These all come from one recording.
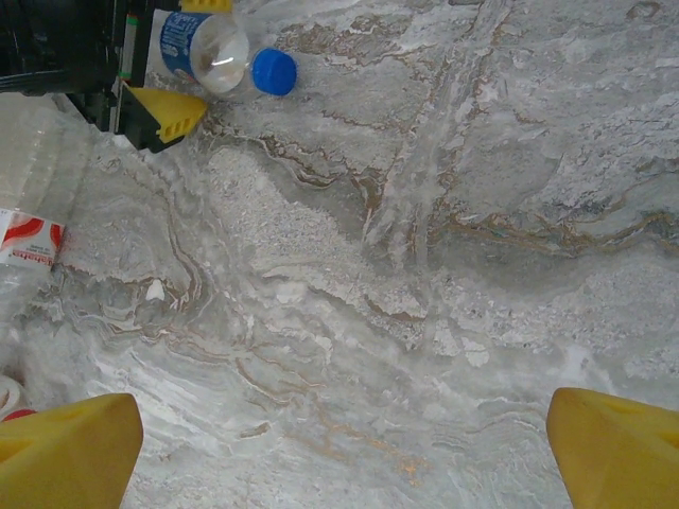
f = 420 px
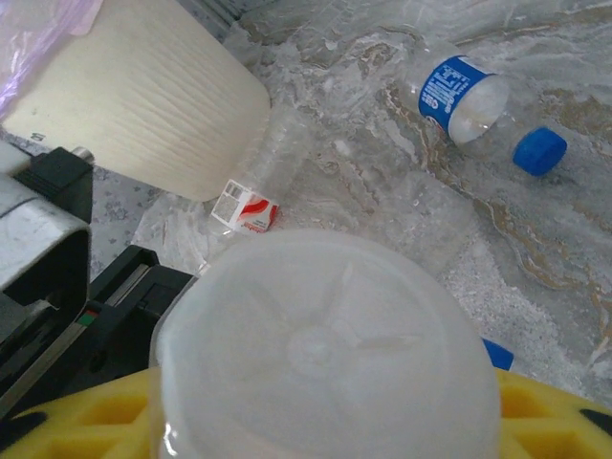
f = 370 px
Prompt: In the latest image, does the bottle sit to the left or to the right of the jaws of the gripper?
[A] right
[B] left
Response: [A]

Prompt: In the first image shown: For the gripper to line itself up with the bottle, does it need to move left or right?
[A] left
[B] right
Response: [A]

